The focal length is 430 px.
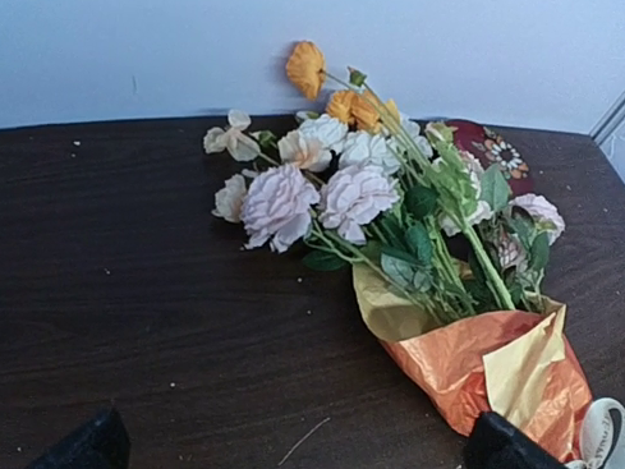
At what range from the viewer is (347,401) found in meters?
0.330

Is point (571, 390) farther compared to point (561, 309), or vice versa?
point (561, 309)

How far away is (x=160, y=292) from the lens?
13.28 inches

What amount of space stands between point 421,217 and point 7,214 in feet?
1.272

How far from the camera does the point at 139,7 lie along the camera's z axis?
0.341 metres

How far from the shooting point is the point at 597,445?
296mm

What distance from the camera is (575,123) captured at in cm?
71.6

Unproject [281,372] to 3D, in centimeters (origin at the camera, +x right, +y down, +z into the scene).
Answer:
(-2.4, 11.0, 32.9)

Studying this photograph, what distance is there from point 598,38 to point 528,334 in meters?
0.526

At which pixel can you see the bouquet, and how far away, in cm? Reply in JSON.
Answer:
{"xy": [410, 284], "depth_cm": 35.8}

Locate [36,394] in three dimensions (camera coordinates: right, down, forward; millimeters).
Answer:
(-203, 121, 259)

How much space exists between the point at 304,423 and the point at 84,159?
324 millimetres

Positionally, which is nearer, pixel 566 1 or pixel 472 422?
pixel 472 422

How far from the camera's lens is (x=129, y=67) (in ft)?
1.284

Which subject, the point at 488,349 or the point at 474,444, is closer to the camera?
the point at 474,444

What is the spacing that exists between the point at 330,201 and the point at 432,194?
0.099 m

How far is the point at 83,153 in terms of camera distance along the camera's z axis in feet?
1.280

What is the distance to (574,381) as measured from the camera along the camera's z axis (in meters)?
0.311
